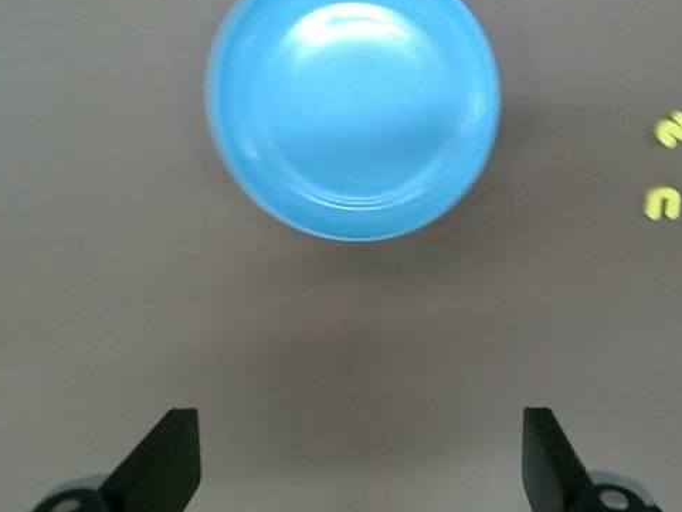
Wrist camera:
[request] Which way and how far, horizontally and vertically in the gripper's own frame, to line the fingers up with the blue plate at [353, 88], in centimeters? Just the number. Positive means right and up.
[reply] (-2.1, 12.9)
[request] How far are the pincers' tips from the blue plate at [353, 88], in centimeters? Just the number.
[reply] 27.1
